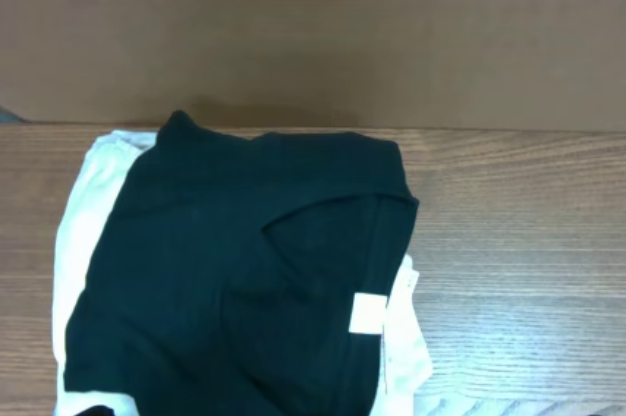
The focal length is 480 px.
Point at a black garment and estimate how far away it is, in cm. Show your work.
Pixel: (260, 226)
Endpoints: (87, 275), (378, 341)
Apparent span = sqrt((378 - 87)^2 + (341 - 275)^2) = 298 px
Real span ≈ 19.7 cm
Distance from the camera = focal length * real span / apparent span = 480 * 19.7 / 298 = 31.7 cm
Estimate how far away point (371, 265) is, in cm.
32.7
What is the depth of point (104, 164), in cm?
37.5
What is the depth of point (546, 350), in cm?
41.0
